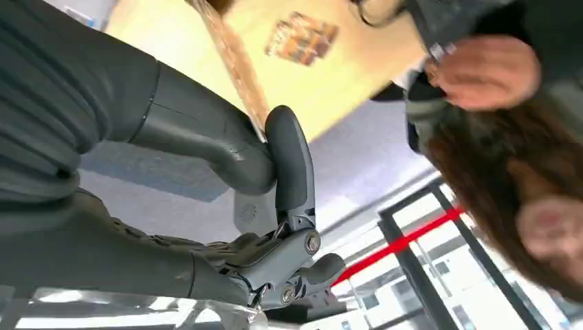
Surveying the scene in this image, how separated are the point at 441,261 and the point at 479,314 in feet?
1.801

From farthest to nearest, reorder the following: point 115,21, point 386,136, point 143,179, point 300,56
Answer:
point 386,136
point 143,179
point 300,56
point 115,21

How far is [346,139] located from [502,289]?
2.132m

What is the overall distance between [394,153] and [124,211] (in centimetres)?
219.1

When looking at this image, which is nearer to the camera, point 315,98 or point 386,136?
point 315,98

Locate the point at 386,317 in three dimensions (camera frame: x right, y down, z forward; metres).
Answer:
(1.017, 1.624, 3.193)

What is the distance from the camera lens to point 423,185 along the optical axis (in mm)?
3537

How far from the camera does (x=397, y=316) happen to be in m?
3.141

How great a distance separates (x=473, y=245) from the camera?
117.40 inches

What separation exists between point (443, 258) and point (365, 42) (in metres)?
3.205

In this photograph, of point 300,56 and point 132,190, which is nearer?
point 300,56

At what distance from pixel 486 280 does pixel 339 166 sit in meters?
1.871

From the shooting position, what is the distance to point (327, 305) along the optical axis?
1.121 metres

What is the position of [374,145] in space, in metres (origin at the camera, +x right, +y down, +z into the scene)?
(0.672, -0.178, 2.425)

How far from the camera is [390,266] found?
336.5cm

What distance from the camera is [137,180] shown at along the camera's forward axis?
1.687 metres

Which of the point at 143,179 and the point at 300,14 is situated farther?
the point at 143,179

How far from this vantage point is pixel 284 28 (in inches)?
16.21

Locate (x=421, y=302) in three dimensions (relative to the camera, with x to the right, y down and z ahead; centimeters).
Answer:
(134.5, 141.4, 307.4)

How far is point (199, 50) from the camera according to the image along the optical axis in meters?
0.393

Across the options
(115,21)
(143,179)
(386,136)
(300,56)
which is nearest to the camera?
(115,21)

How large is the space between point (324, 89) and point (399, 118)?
1881 mm

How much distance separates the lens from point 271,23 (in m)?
0.399
